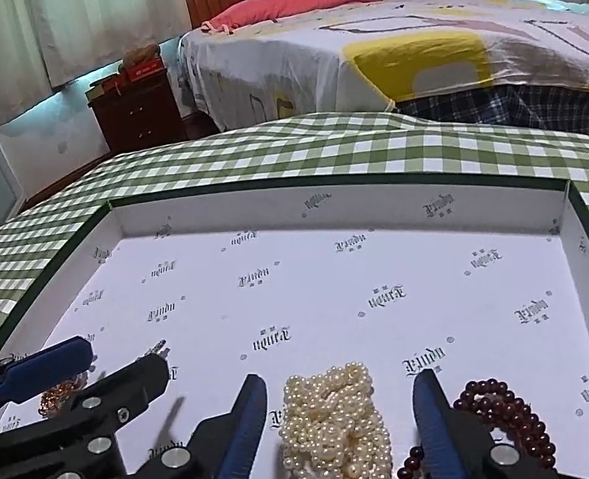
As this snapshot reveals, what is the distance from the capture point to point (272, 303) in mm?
200

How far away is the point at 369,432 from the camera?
0.399ft

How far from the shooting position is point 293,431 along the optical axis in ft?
0.403

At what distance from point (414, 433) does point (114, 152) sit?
2229mm

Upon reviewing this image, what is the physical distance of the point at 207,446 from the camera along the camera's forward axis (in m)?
0.079

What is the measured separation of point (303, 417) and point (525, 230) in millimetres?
166

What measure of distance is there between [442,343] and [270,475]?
0.092 meters

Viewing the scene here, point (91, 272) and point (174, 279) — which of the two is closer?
point (174, 279)

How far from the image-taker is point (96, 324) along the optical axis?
0.225m

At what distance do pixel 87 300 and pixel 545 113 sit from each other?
2.278 feet

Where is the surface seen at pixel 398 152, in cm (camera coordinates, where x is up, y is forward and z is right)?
(7.1, 29.2, 8.1)

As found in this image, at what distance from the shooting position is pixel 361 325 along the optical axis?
173 mm

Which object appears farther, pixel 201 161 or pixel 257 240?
pixel 201 161

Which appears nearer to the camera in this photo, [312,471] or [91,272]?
[312,471]

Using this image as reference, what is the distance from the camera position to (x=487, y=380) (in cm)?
12.3

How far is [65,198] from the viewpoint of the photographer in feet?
1.501

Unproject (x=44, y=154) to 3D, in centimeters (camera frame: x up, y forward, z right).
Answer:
(61.5, 212.2, -167.6)
